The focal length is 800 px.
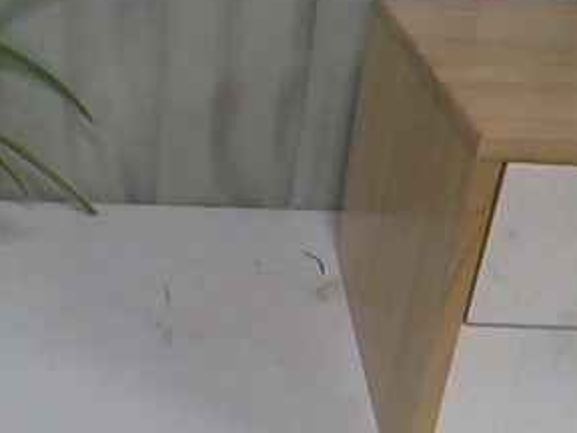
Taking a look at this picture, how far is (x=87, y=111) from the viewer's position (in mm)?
654

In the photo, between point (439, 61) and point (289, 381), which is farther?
point (289, 381)

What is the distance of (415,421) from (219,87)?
0.344 m

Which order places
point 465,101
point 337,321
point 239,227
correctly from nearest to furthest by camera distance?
point 465,101, point 337,321, point 239,227

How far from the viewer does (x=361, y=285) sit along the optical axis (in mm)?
554

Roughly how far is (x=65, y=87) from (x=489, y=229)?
0.403 metres

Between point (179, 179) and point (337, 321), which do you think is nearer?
point (337, 321)

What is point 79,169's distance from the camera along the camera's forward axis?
2.243 feet

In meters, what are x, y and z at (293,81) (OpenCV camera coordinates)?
(0.003, -0.109, 0.661)

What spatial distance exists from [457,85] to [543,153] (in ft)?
0.217

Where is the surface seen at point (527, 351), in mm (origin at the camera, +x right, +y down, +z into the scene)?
(111, 64, 389)

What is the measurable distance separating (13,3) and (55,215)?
18.1 cm

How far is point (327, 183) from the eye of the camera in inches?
27.85

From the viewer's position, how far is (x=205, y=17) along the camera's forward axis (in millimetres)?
624

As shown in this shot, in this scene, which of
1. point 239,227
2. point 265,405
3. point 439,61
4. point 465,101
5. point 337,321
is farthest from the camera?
point 239,227

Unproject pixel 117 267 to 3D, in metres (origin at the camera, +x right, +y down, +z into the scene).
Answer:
(-0.134, 0.040, 0.616)

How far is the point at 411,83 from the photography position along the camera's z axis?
450 millimetres

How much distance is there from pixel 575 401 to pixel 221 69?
14.71 inches

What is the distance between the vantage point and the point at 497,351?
388 mm

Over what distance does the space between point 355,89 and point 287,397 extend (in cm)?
26.9

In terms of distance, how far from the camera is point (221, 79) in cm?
65.3

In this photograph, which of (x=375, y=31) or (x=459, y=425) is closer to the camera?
(x=459, y=425)

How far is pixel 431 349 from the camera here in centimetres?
38.8
